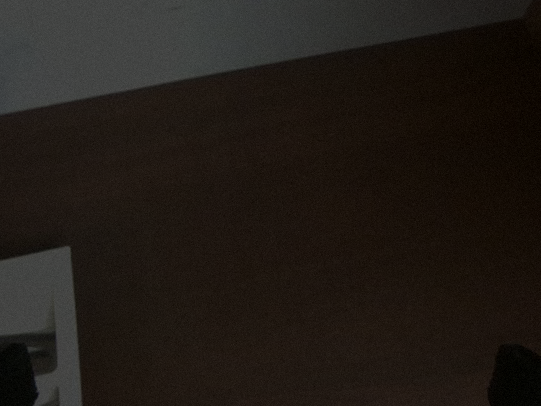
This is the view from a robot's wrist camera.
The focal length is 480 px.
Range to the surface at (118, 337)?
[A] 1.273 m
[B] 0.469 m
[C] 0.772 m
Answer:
B
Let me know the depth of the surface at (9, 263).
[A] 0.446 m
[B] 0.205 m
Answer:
A
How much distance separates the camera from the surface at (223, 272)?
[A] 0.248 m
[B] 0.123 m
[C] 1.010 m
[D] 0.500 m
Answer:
D
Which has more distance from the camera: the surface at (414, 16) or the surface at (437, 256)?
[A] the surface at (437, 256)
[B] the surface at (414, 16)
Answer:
B
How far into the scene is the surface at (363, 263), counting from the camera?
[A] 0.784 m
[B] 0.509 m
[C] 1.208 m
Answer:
B
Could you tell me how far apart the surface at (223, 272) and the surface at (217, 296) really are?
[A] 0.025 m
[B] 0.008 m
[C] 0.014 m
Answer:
A
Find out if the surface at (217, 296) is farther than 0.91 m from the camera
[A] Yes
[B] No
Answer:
B
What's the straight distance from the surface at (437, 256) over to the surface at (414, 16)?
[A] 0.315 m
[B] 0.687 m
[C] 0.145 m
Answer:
A
